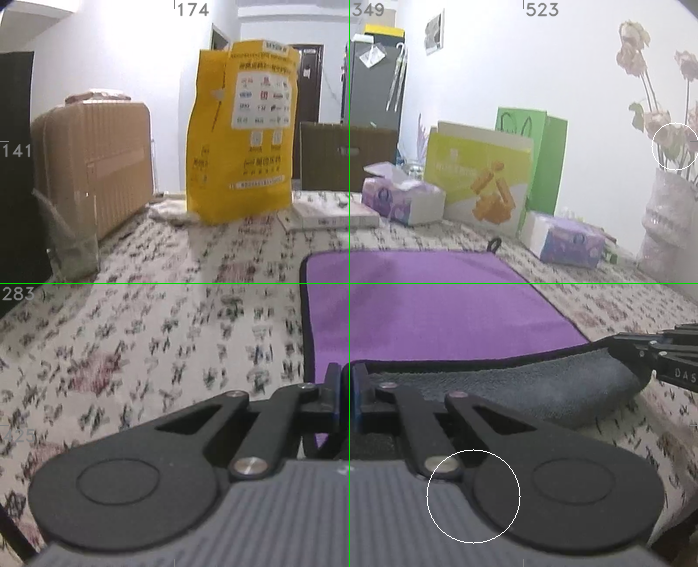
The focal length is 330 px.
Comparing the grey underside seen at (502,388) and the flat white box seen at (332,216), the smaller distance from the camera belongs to the grey underside.
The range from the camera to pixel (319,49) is 3628 millimetres.
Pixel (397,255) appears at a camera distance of 414 millimetres.
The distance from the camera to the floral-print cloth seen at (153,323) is 256 millimetres.
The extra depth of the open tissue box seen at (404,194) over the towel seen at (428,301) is 206 millimetres.
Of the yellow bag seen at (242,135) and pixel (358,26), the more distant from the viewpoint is pixel (358,26).
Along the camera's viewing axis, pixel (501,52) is 1098 millimetres out.
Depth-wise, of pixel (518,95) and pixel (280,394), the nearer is pixel (280,394).
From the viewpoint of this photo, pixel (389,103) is 2708 millimetres away.
